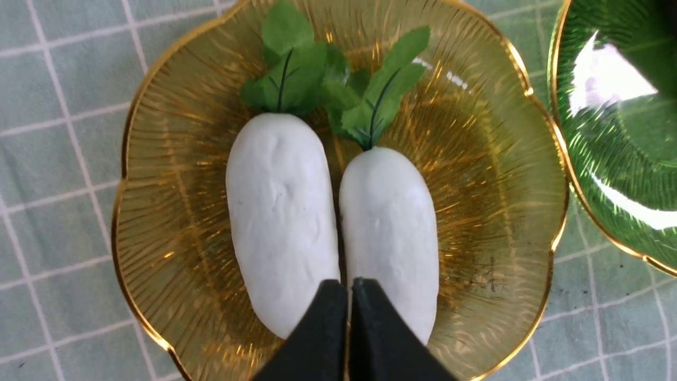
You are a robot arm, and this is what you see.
Q: How far from the camera would you say pixel (578, 344) is?
[a] 32.5 centimeters [b] 60.2 centimeters
A: a
Q: Does pixel (145, 194) sit beyond the 14 centimeters mark from the camera?
[a] Yes [b] No
A: a
Q: How much distance separates the camera from pixel (389, 169)?
[a] 24.5 centimeters [b] 39.7 centimeters
A: a
Q: Could you work out the distance between pixel (15, 65) and pixel (145, 194)?
[a] 19.8 centimeters [b] 5.4 centimeters [c] 10.3 centimeters [d] 38.1 centimeters
A: c
Q: Range to pixel (554, 344)?
[a] 20.9 centimeters [b] 32.2 centimeters
A: b
Q: What's the straight distance from pixel (64, 90) over to pixel (554, 344)?
[a] 89.3 centimeters [b] 55.0 centimeters [c] 33.9 centimeters
A: c
